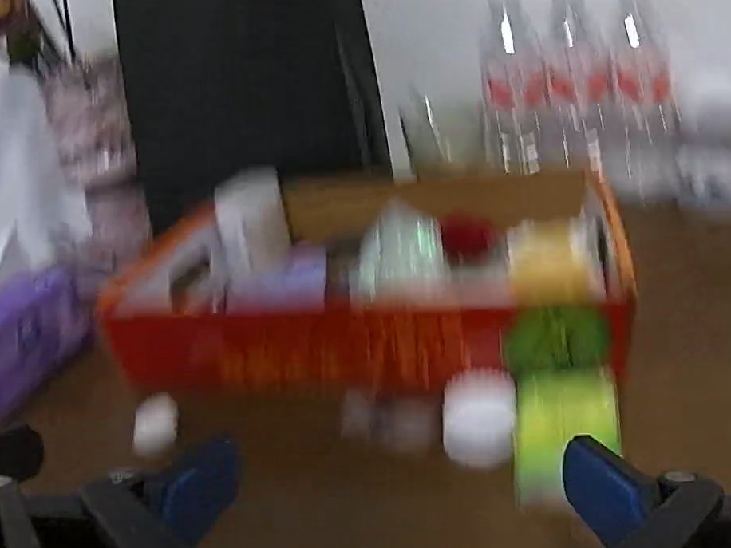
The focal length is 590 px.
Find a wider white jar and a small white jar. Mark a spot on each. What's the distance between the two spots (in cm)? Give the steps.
Wider white jar: at (480, 427), depth ≈ 28.9 cm
Small white jar: at (156, 424), depth ≈ 33.0 cm
Difference in the image plane ≈ 18.7 cm
Depth difference = 33.0 - 28.9 = 4.1 cm
Straight-line distance = √(difference in the image plane² + depth difference²) = √(18.7² + 4.1²) = 19.1 cm
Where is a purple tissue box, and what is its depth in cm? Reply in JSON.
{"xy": [3, 343], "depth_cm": 37.1}
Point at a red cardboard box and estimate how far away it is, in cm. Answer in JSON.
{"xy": [322, 347], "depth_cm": 32.3}
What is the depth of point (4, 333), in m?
0.37
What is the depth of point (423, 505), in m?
0.27
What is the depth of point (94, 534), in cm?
7.6
